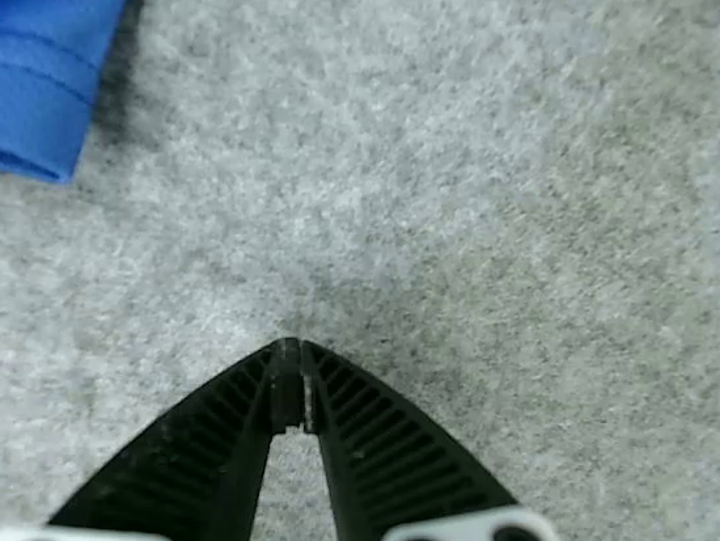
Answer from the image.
1. How far into the scene is point column 318, row 115, counting from the camera?
[a] 23.7 cm
[b] 13.2 cm
[c] 42.6 cm
[b] 13.2 cm
2. i need the depth for point column 152, row 442
[a] 44.9 cm
[b] 20.7 cm
[c] 4.4 cm
[d] 9.5 cm
[d] 9.5 cm
3. In terms of distance from the camera, does point column 358, row 476 exceed point column 401, row 211?
[a] Yes
[b] No
[b] No
4. Looking at this photo, is point column 257, row 248 or point column 450, row 495 farther from where the picture was taken?
[a] point column 450, row 495
[b] point column 257, row 248
[b] point column 257, row 248
5. Using depth, how far is point column 313, row 77 from point column 257, row 248?
[a] 2.0 cm
[b] 8.0 cm
[c] 1.0 cm
[d] 4.0 cm
[d] 4.0 cm
6. Point column 313, row 77 is how far from the camera?
[a] 13.1 cm
[b] 20.5 cm
[c] 32.2 cm
[a] 13.1 cm
